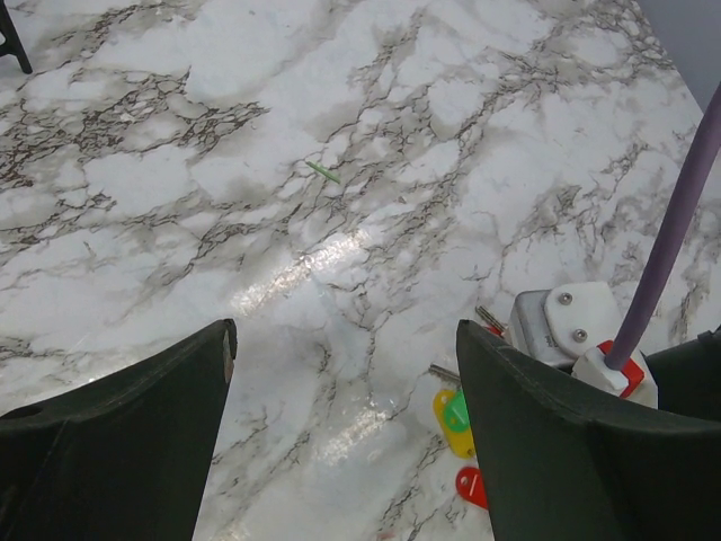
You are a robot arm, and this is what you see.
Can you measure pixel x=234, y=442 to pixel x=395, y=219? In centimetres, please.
Close to 19.0 cm.
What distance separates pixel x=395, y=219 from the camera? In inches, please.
13.2 in.
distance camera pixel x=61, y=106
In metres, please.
I'd say 0.260 m.
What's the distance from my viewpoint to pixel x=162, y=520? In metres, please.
That's 0.098 m.
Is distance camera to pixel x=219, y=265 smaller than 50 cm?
Yes
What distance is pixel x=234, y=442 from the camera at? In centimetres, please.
Approximately 25.4 cm.
